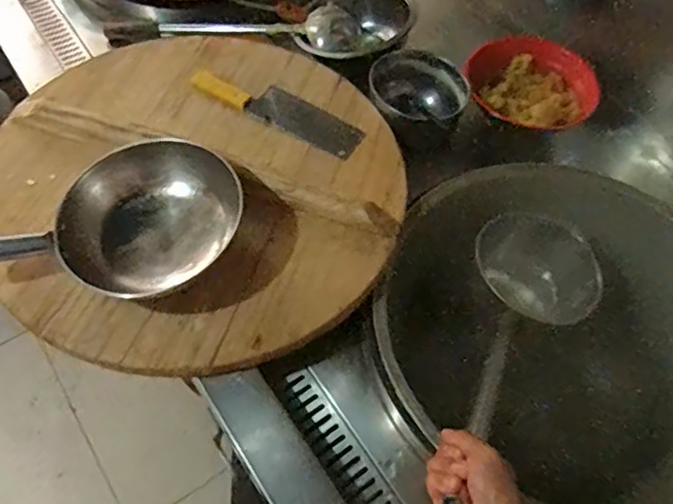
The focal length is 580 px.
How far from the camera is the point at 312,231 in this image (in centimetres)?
75.8

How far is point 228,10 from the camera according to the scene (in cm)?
109.2

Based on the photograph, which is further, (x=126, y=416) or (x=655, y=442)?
(x=126, y=416)

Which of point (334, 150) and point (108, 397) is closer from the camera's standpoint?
point (334, 150)

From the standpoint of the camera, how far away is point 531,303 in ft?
2.699

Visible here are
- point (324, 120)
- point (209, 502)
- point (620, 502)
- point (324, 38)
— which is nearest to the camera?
point (620, 502)

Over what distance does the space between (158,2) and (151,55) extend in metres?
0.206

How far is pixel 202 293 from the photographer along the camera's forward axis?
2.324 ft

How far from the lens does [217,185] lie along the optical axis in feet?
2.423

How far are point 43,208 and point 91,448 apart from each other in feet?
2.859

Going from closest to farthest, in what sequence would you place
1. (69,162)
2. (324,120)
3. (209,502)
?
(69,162), (324,120), (209,502)

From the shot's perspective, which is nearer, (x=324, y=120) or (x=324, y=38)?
(x=324, y=120)

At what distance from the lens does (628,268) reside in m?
0.810

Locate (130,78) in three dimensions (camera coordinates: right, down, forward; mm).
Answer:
(-324, -273, 914)

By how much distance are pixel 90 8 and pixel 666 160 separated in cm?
112.8

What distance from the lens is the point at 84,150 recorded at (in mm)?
802

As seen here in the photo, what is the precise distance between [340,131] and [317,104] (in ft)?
0.218

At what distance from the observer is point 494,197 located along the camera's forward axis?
0.866 meters

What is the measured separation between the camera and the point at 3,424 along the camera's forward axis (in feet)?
4.650

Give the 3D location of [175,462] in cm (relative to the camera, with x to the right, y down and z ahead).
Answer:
(-39.4, 51.7, 141.8)

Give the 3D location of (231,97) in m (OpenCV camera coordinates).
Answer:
(-0.160, -0.236, 0.888)

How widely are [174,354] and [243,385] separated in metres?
0.099

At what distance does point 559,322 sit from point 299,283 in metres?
0.365
